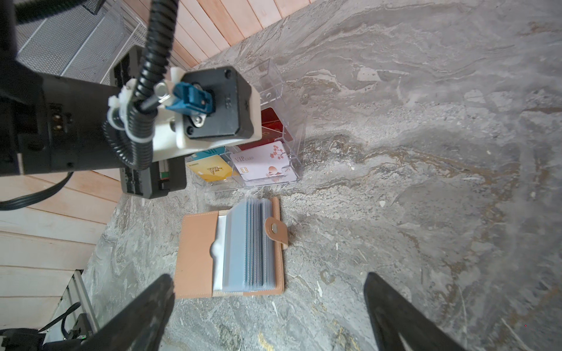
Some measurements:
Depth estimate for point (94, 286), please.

Looks like 48.5 cm.

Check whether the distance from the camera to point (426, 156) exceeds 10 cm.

yes

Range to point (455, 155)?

Around 17.0 cm.

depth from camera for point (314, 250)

Looks like 20.9 cm.

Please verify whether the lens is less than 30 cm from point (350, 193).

yes

